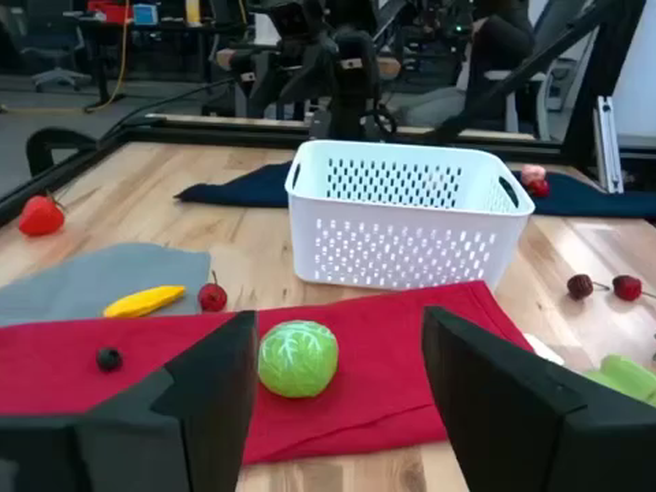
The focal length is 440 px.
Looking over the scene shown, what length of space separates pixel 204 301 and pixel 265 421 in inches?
4.97

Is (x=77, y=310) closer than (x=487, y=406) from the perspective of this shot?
No

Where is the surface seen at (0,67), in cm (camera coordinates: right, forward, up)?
(-331.8, 423.6, 181.1)

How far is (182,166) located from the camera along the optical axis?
0.629 m

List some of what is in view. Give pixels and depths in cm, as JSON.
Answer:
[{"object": "cabbage", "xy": [297, 358], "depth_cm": 24.1}]

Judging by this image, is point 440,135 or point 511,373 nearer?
point 511,373

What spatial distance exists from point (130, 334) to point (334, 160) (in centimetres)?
24.8

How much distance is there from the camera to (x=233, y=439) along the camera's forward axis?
0.079 metres

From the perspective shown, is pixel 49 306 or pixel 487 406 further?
pixel 49 306

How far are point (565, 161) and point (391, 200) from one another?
411mm

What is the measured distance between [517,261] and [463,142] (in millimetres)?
349

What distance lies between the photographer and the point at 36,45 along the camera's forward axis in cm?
417.0

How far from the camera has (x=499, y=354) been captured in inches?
3.13

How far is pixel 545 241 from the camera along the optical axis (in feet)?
1.599

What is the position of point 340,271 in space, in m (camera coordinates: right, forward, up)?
(0.010, 0.366, -0.021)

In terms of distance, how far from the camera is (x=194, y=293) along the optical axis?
14.15 inches

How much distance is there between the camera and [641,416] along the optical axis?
5.9 cm

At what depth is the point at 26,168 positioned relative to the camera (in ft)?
9.104
